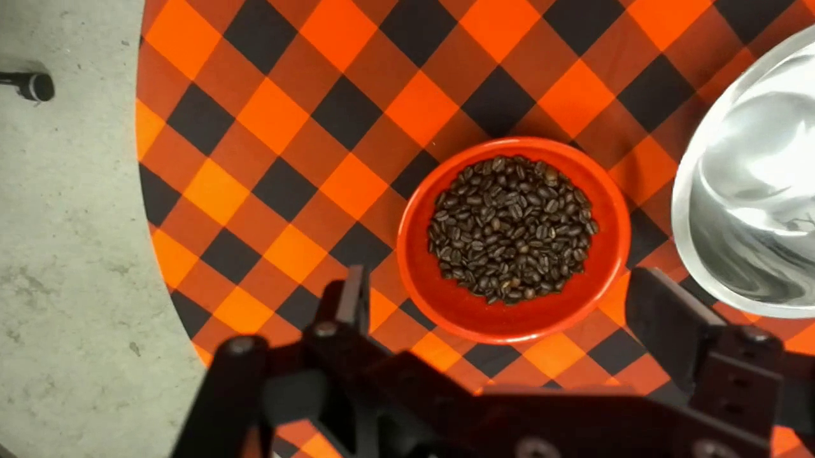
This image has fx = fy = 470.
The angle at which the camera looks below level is 65 degrees.
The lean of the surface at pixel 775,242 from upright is 50 degrees.
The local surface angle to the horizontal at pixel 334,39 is 0 degrees.
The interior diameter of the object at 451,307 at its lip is 0.148 m.
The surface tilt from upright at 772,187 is 77 degrees.
